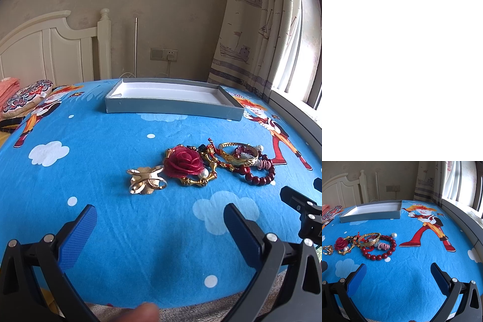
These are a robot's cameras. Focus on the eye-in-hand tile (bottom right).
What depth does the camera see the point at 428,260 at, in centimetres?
15.3 cm
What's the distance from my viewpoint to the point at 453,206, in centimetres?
29.0 cm
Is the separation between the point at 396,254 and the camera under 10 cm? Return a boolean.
false
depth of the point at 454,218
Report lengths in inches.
11.9 in
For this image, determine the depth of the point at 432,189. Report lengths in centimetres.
54.1 cm
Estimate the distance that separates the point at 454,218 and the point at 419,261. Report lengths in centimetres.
30.8 cm
